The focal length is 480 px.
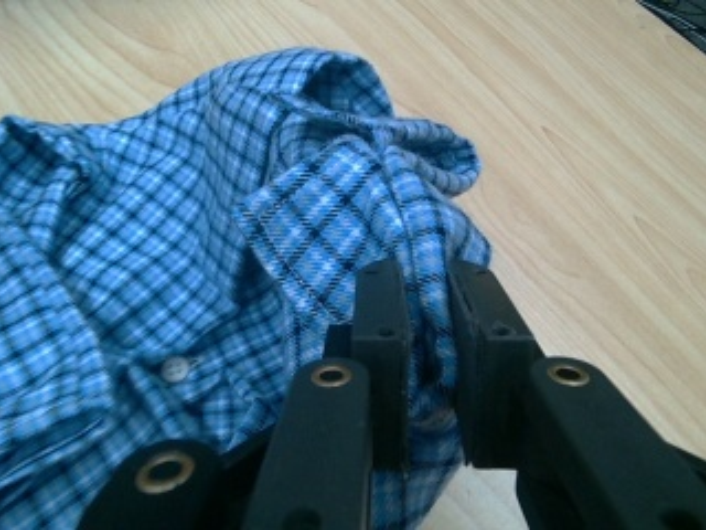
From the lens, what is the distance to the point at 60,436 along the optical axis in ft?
0.428

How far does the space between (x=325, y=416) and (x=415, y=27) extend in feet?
1.035

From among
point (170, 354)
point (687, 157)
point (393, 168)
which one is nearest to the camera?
point (393, 168)

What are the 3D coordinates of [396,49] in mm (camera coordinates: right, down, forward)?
(28, -137, 304)

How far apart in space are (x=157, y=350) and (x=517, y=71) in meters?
0.274

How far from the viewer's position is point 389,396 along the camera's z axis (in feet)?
0.241

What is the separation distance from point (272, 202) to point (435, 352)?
0.055 m

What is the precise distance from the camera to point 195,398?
16.3 cm

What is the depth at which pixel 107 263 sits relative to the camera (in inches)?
7.40

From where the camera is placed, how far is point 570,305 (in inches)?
9.05

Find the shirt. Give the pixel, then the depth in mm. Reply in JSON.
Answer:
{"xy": [135, 252], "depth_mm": 191}

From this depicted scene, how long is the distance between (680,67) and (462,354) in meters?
0.376

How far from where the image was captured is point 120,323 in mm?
178

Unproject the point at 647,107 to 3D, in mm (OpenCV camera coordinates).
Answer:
(199, -107, 312)

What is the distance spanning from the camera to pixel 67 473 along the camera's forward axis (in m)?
0.134

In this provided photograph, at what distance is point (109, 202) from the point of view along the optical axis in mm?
205

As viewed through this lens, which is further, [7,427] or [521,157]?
[521,157]

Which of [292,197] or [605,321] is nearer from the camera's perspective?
[292,197]
